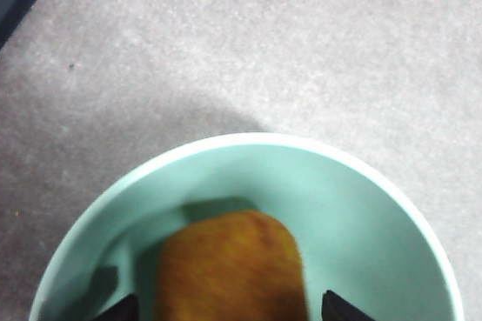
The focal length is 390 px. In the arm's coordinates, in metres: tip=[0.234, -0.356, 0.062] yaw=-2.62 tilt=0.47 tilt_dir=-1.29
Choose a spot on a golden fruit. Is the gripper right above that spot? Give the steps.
Golden fruit: at (232, 316)
Where the gripper would land: (235, 304)
Offset right in the image ≈ -0.001 m
Offset up in the image ≈ -0.003 m
Image right, in the arm's axes = (cos(yaw), sin(yaw)) = (cos(-2.62), sin(-2.62)) = (-0.867, -0.498)
Image up, in the arm's axes = (-sin(yaw), cos(yaw)) = (0.498, -0.867)
Move = offset right * image right + offset up * image up = -0.001 * (-0.867, -0.498) + (-0.003) * (0.498, -0.867) = (-0.001, 0.003) m
Goal = tip + move = (0.234, -0.356) + (-0.001, 0.003) = (0.233, -0.353) m
Length of the move = sqrt((-0.001)^2 + 0.003^2) = 0.003 m
Lined up (within 0.02 m)? 0.003 < 0.02, so yes
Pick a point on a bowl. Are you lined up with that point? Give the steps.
Bowl: at (364, 227)
Where the gripper would land: (235, 304)
Offset right in the image ≈ 0.044 m
Offset up in the image ≈ 0.023 m
Image right, in the arm's axes = (cos(yaw), sin(yaw)) = (cos(-2.62), sin(-2.62)) = (-0.867, -0.498)
Image up, in the arm's axes = (-sin(yaw), cos(yaw)) = (0.498, -0.867)
Move = offset right * image right + offset up * image up = 0.044 * (-0.867, -0.498) + 0.023 * (0.498, -0.867) = (-0.027, -0.042) m
Goal = tip + move = (0.234, -0.356) + (-0.027, -0.042) = (0.207, -0.398) m
Length of the move = sqrt((-0.027)^2 + (-0.042)^2) = 0.050 m
Lined up (within 0.02 m)? 0.050 >= 0.02, so no
